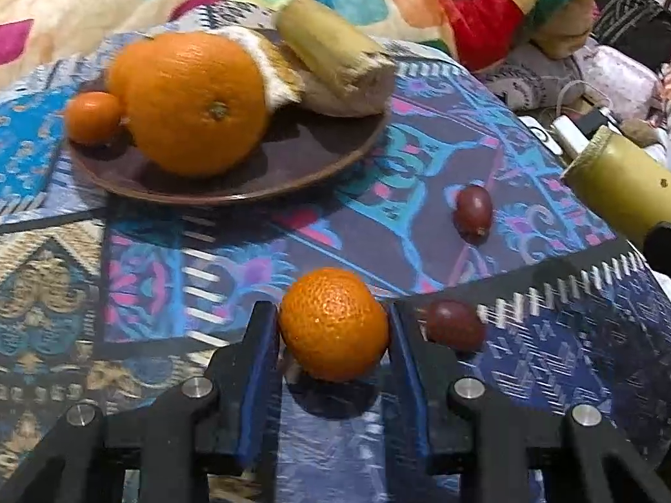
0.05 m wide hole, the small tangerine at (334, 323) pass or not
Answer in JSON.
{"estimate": true}
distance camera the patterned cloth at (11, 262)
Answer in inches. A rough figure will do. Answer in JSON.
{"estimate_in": 6}
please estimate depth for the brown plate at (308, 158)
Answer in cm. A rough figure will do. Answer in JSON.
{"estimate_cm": 20}
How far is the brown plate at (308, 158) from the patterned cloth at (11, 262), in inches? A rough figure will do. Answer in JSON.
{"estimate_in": 6}
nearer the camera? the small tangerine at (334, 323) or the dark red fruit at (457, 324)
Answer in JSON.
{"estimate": "small tangerine"}
